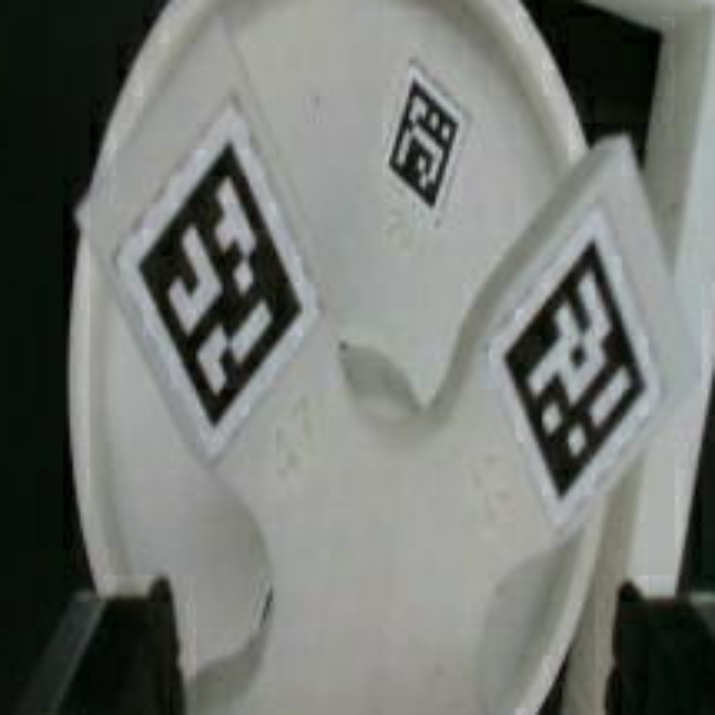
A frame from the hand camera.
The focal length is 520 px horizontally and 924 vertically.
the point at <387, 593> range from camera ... 0.10m
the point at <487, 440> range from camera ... 0.10m
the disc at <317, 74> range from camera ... 0.20m
